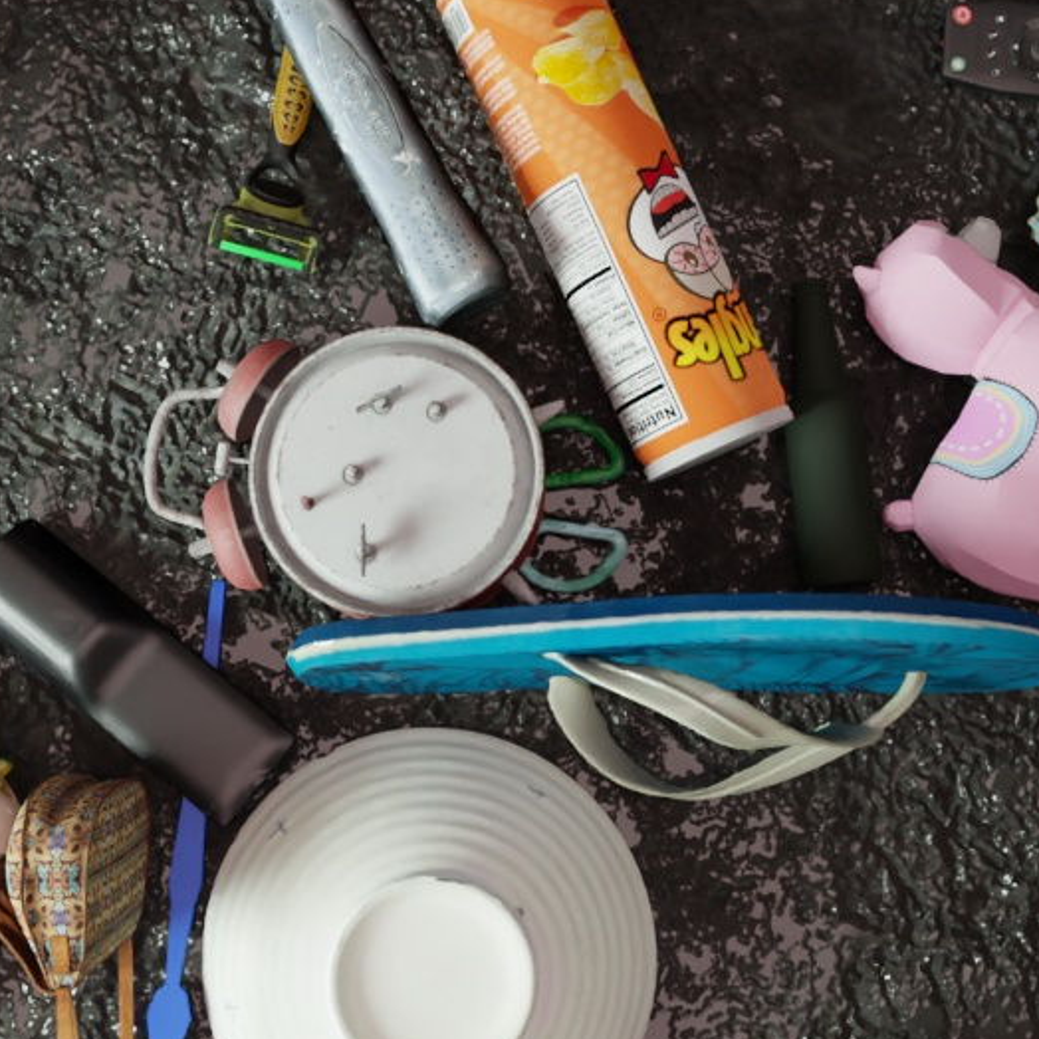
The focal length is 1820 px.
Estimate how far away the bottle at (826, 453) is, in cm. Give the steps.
Edges: (808, 279), (842, 588)
True size ≈ 12.4 cm
Size in the image = √((842 - 808)² + (588 - 279)²) = 311 px
Distance from the camera = focal length · true size / size in the image = 1820 · 12.4 / 311 = 72.6 cm
